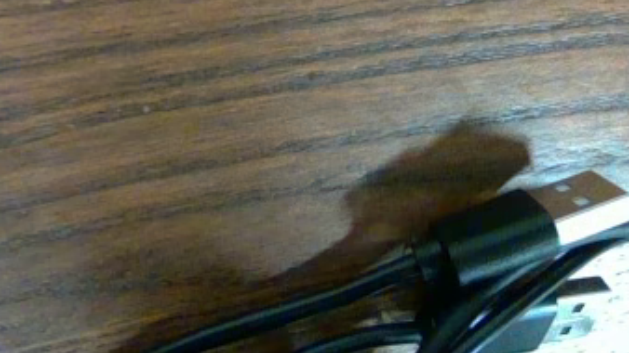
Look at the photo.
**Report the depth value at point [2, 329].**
0.083 metres

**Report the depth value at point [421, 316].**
0.098 metres

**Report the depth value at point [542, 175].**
0.102 metres

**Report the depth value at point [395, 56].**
0.091 metres

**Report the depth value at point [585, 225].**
0.090 metres

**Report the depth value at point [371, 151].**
0.092 metres

